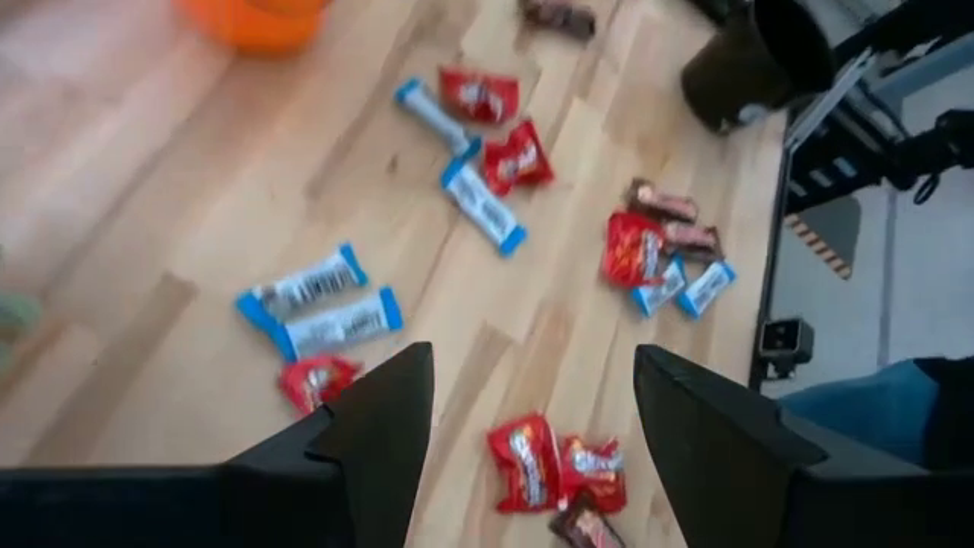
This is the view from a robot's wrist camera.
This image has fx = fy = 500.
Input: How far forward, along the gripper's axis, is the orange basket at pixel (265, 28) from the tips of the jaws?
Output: Roughly 29.7 centimeters ahead of the tips.
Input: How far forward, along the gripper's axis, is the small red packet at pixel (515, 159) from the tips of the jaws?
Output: Roughly 37.3 centimeters ahead of the tips.
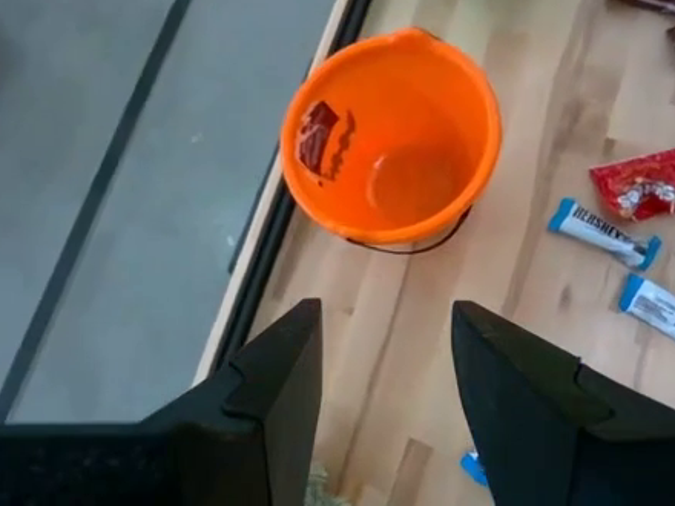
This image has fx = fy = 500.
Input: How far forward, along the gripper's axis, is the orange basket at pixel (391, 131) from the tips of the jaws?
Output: Roughly 39.1 centimeters ahead of the tips.
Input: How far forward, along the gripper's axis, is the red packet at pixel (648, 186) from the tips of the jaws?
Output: Roughly 31.6 centimeters ahead of the tips.
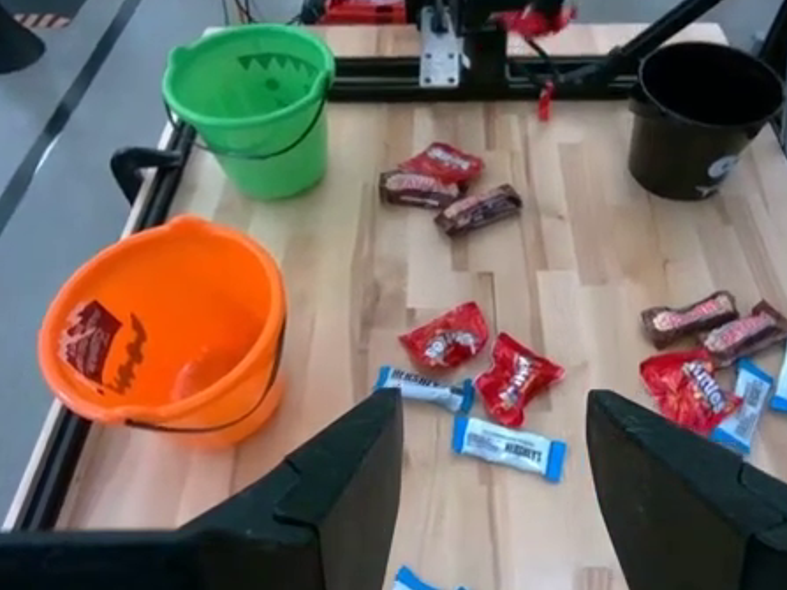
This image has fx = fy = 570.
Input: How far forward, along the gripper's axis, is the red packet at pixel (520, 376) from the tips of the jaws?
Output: Roughly 35.4 centimeters ahead of the tips.
